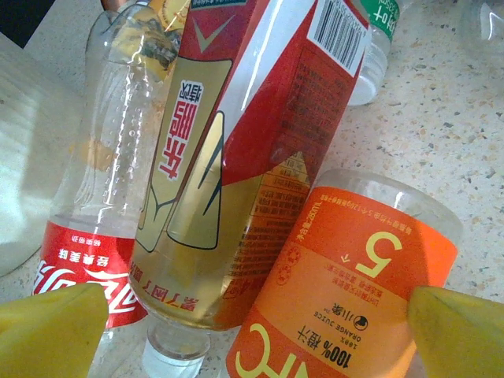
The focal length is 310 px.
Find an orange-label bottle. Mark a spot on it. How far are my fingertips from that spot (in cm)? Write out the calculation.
Where the fingertips would meet: at (256, 301), depth: about 9.3 cm
Orange-label bottle: at (346, 299), depth: about 9.1 cm
Ahead = object depth - fingertip depth = 9.1 - 9.3 = -0.2 cm
Right of the fingertips: about 2.7 cm
Down from the fingertips: about -0.1 cm
Total distance = sqrt(ahead^2 + right^2 + down^2) = sqrt((-0.2)^2 + 2.7^2 + (-0.1)^2) = 2.7 cm
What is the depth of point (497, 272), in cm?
12.3
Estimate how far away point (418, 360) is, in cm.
12.3
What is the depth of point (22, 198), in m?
0.24
